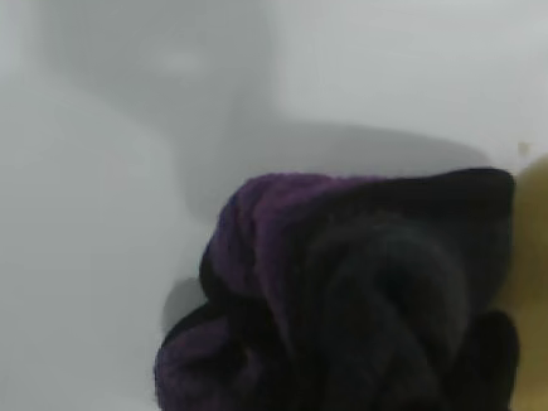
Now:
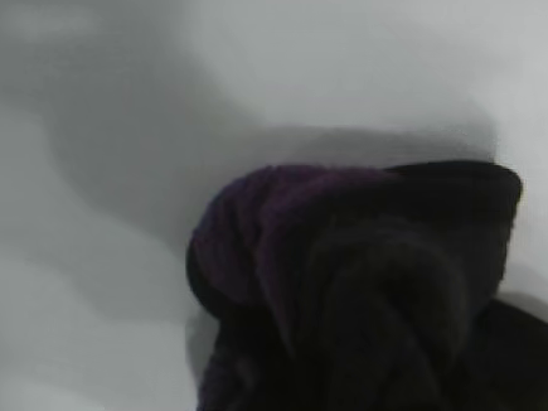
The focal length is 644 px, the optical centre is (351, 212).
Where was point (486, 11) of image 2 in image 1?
out of view
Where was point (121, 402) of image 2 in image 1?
out of view
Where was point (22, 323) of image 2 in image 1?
out of view
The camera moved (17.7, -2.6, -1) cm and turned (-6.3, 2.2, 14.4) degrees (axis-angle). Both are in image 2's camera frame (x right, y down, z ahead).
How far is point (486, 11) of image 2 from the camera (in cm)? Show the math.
In image 1: out of view, so can't triangulate
Depth by eye ≈ 13.4 cm
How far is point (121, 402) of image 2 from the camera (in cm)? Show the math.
In image 1: out of view, so can't triangulate
Depth by eye ≈ 15.9 cm
